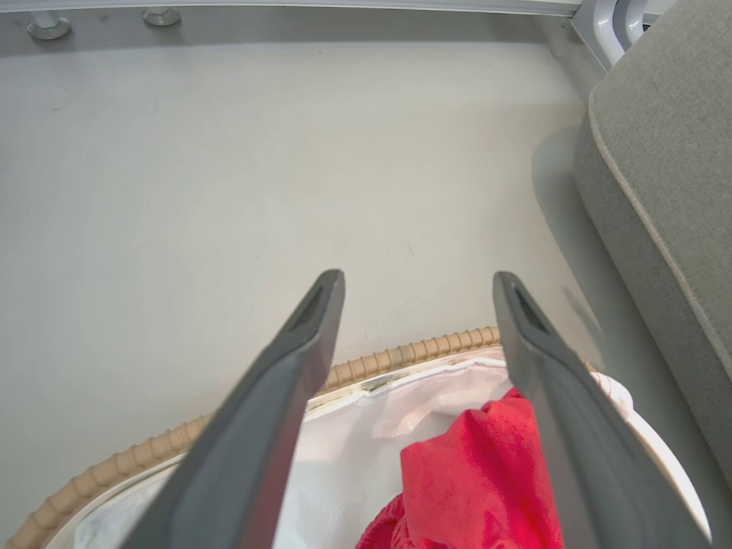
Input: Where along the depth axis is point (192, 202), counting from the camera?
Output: 13.7 inches.
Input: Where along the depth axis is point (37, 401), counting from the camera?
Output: 10.9 inches.
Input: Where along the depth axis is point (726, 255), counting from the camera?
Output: 9.5 inches.
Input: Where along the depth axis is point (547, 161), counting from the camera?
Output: 17.8 inches.
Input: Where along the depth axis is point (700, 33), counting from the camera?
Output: 9.1 inches.
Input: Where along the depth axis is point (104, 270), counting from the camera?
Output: 12.4 inches.
